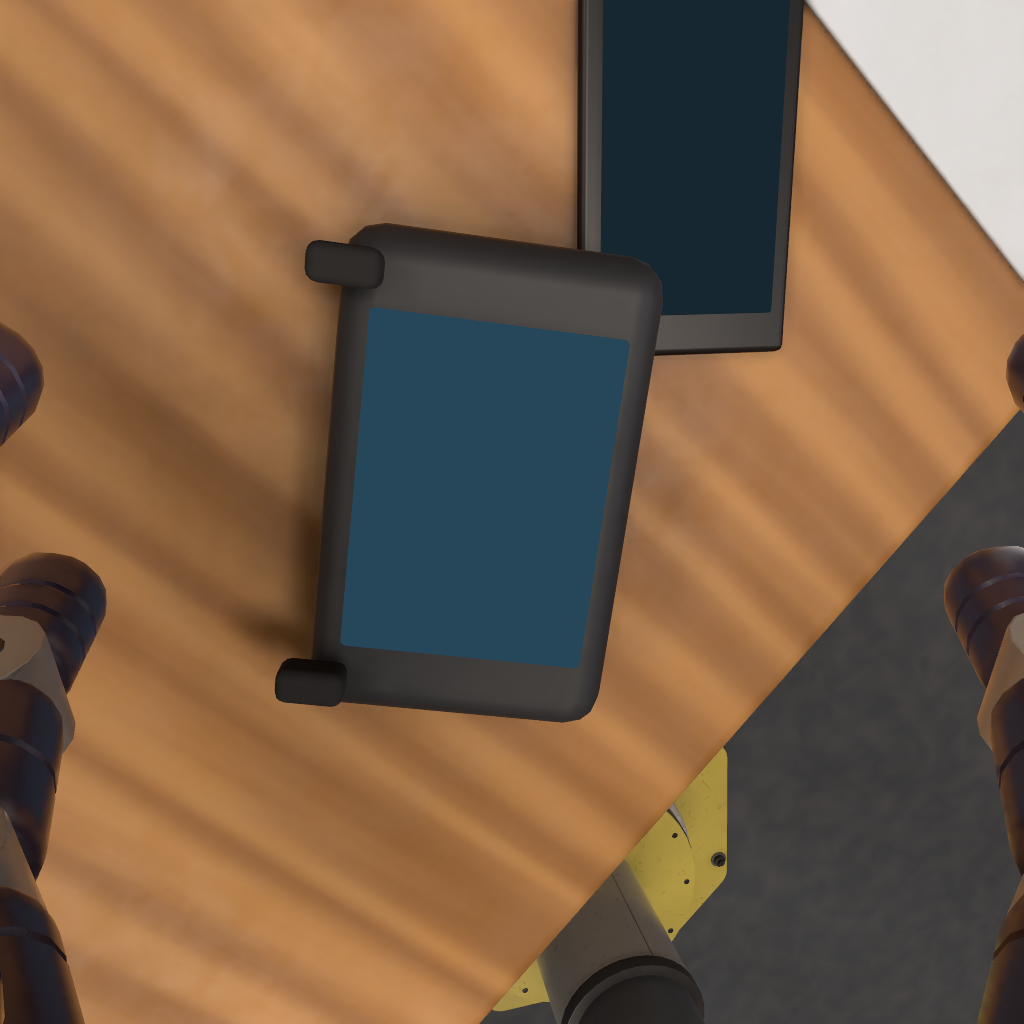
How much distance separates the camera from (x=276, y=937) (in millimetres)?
477

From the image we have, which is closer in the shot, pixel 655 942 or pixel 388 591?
pixel 388 591

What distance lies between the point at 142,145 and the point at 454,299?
14.9cm

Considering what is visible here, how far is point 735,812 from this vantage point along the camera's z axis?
57.01 inches

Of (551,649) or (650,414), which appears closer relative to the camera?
(551,649)

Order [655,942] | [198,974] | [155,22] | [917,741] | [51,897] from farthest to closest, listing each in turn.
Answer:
1. [917,741]
2. [655,942]
3. [198,974]
4. [51,897]
5. [155,22]

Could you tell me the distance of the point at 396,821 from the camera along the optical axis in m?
0.475

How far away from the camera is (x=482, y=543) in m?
0.383

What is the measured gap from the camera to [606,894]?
111.3 cm

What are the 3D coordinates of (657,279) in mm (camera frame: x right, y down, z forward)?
(62, -99, 371)

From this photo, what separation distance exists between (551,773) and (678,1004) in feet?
2.115

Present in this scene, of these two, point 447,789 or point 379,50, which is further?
point 447,789

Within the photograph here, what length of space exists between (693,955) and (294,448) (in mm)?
1417

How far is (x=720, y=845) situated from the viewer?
1401 mm

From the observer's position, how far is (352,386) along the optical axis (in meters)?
0.368

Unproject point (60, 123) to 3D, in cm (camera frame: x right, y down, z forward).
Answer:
(-18.7, -16.1, 35.9)

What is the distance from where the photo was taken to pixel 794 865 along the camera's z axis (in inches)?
59.23

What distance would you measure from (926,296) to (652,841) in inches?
37.84

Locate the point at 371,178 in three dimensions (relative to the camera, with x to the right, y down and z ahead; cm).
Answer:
(-6.3, -15.0, 39.0)

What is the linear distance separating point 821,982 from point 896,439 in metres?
1.468

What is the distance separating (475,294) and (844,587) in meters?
0.283

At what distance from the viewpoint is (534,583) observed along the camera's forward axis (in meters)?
0.389

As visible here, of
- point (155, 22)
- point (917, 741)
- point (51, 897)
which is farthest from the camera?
point (917, 741)
